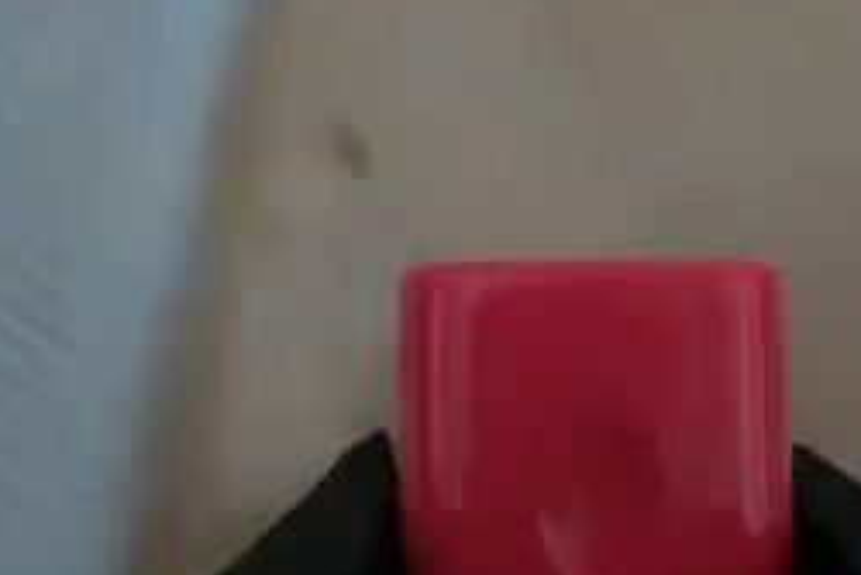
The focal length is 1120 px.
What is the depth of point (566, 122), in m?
0.141
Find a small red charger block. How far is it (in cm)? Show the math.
Position in the image: (594, 418)
Endpoints: (404, 511), (790, 511)
Size in the image = 790 - 404 = 386 px
Real size ≈ 3.0 cm
Distance from the camera = focal length × real size / size in the image = 1120 × 3.0 / 386 = 8.7 cm
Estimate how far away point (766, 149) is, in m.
0.139
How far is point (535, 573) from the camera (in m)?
0.087
